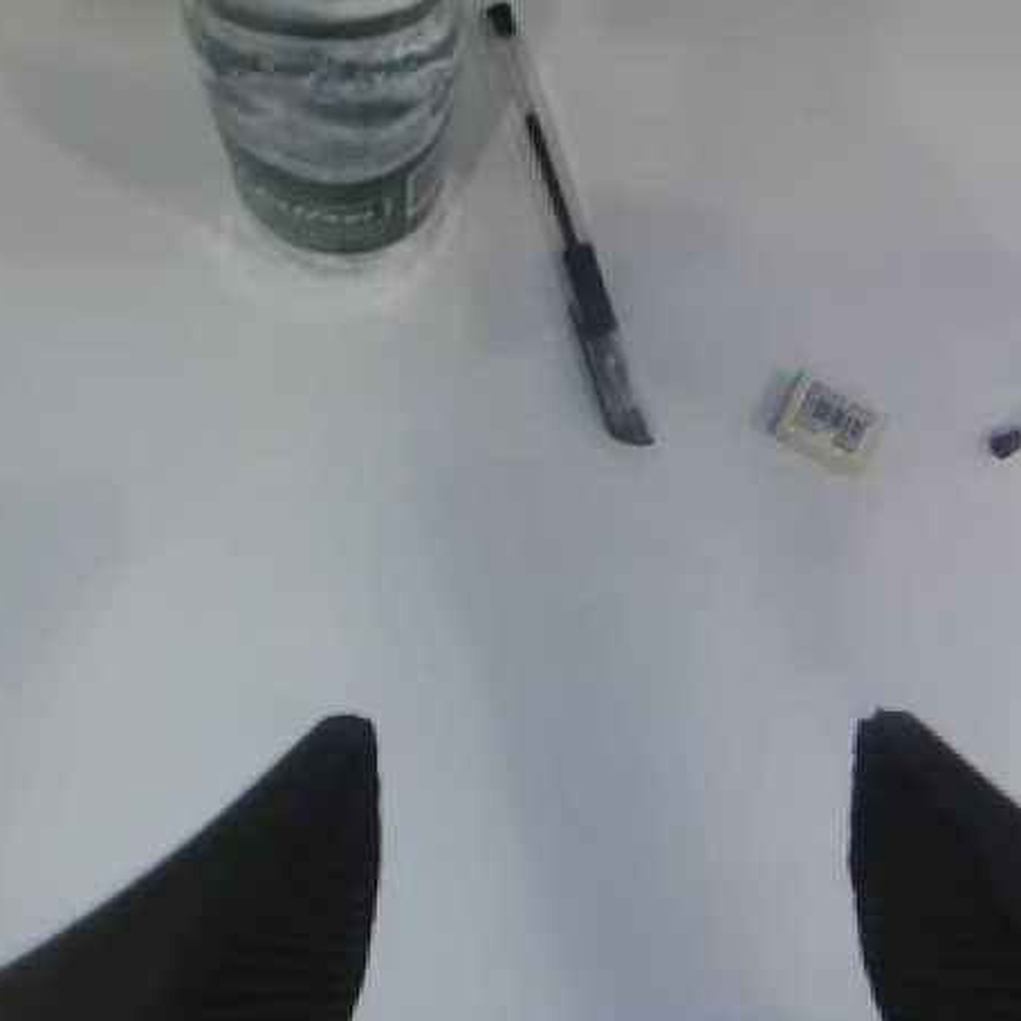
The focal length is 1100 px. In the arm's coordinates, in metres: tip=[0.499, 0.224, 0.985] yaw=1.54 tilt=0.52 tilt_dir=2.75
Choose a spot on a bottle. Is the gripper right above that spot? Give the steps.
Bottle: at (330, 90)
Spot straight below the gripper: (468, 688)
Offset right in the image ≈ -0.039 m
Offset up in the image ≈ 0.129 m
Image right, in the arm's axes = (cos(yaw), sin(yaw)) = (cos(1.54), sin(1.54)) = (0.031, 1.000)
Image up, in the arm's axes = (-sin(yaw), cos(yaw)) = (-1.000, 0.031)
Move = offset right × image right + offset up × image up = -0.039 × (0.031, 1.000) + 0.129 × (-1.000, 0.031) = (-0.130, -0.035) m
New position = tip + move = (0.499, 0.224) + (-0.130, -0.035) = (0.369, 0.189) m
Length of the move = √((-0.130)² + (-0.035)²) = 0.135 m
Lined up (within 0.02 m)? 0.135 ≥ 0.02, so no
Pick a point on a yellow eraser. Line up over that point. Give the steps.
Yellow eraser: at (829, 425)
Spot straight below the gripper: (468, 688)
Offset right in the image ≈ 0.115 m
Offset up in the image ≈ 0.085 m
Image right, in the arm's axes = (cos(yaw), sin(yaw)) = (cos(1.54), sin(1.54)) = (0.031, 1.000)
Image up, in the arm's axes = (-sin(yaw), cos(yaw)) = (-1.000, 0.031)
Move = offset right × image right + offset up × image up = 0.115 × (0.031, 1.000) + 0.085 × (-1.000, 0.031) = (-0.081, 0.118) m
New position = tip + move = (0.499, 0.224) + (-0.081, 0.118) = (0.418, 0.342) m
Length of the move = √((-0.081)² + 0.118²) = 0.143 m
Lined up to begin with (within 0.02 m)? 0.143 ≥ 0.02, so no
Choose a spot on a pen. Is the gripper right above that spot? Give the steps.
Pen: at (593, 319)
Spot straight below the gripper: (468, 688)
Offset right in the image ≈ 0.037 m
Offset up in the image ≈ 0.114 m
Image right, in the arm's axes = (cos(yaw), sin(yaw)) = (cos(1.54), sin(1.54)) = (0.031, 1.000)
Image up, in the arm's axes = (-sin(yaw), cos(yaw)) = (-1.000, 0.031)
Move = offset right × image right + offset up × image up = 0.037 × (0.031, 1.000) + 0.114 × (-1.000, 0.031) = (-0.113, 0.041) m
New position = tip + move = (0.499, 0.224) + (-0.113, 0.041) = (0.386, 0.265) m
Length of the move = √((-0.113)² + 0.041²) = 0.120 m
Lined up (within 0.02 m)? 0.120 ≥ 0.02, so no
